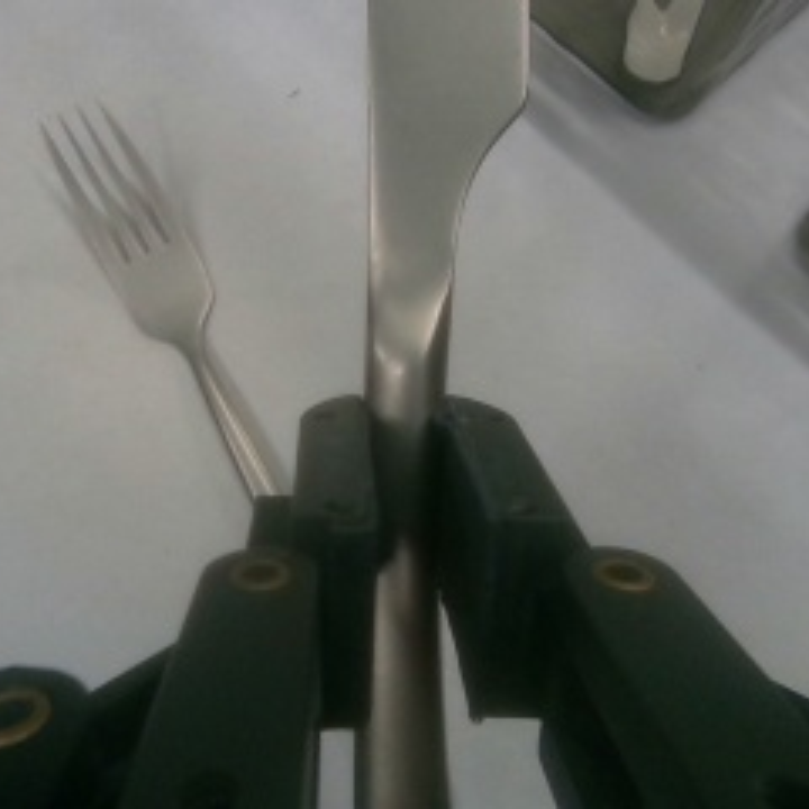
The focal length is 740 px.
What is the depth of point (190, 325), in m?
0.194
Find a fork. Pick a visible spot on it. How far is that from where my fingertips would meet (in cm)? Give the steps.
Where the fingertips would meet: at (394, 448), depth ≈ 11.2 cm
Fork: at (139, 244), depth ≈ 20.1 cm
Ahead = object depth - fingertip depth = 20.1 - 11.2 = 8.9 cm
Right of the fingertips ≈ -6.3 cm
Down from the fingertips ≈ -5.1 cm
Straight-line distance = √(ahead² + right² + down²) = √(8.9² + (-6.3)² + (-5.1)²) = 12.0 cm
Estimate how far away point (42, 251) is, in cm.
20.4
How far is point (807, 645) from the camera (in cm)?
16.6
